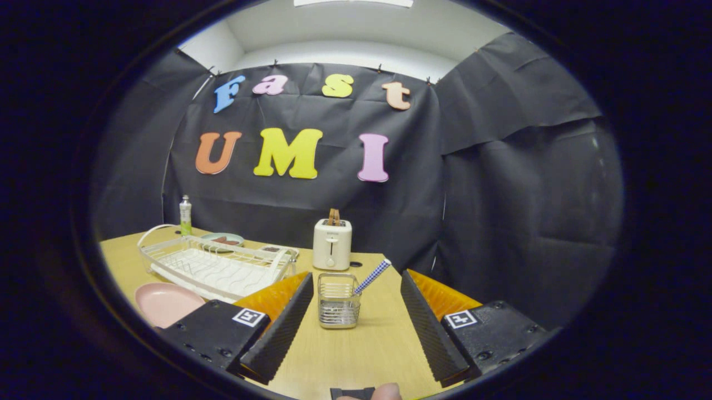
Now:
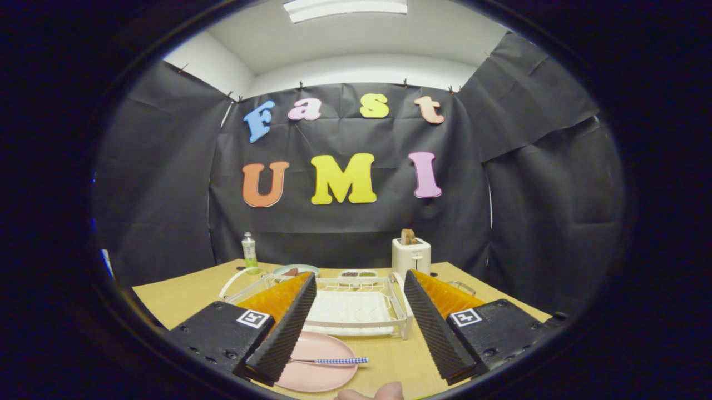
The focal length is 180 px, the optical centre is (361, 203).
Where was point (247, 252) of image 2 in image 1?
[183, 215]
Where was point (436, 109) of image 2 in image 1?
[404, 95]
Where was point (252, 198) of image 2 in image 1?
[203, 164]
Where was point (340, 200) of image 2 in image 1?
[281, 173]
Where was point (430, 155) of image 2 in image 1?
[384, 139]
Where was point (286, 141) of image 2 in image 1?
[244, 113]
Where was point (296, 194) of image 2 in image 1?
[242, 164]
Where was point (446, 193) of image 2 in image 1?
[395, 180]
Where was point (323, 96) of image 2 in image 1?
[291, 73]
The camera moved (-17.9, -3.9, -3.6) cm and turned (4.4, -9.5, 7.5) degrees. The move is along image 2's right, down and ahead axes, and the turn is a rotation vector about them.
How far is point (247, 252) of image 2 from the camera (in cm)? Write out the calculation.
In image 1: (183, 215)
Lens distortion: too large to triangulate
Estimated depth ≈ 61.0 cm
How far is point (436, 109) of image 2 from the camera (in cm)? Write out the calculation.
In image 1: (404, 95)
Lens distortion: too large to triangulate
Estimated depth ≈ 104.2 cm
